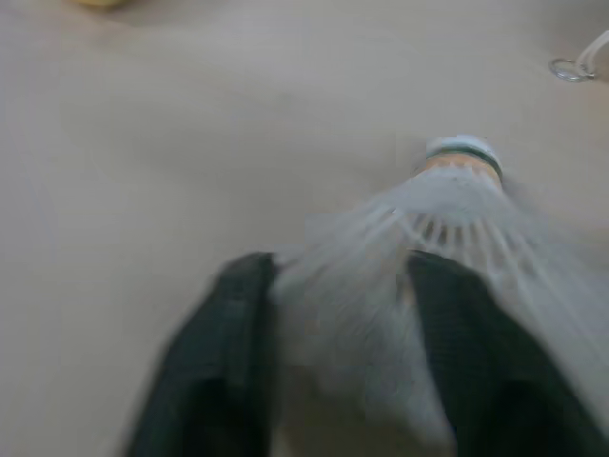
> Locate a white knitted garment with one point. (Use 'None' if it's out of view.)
None
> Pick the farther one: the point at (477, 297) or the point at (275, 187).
the point at (275, 187)
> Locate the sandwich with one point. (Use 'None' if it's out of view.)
None
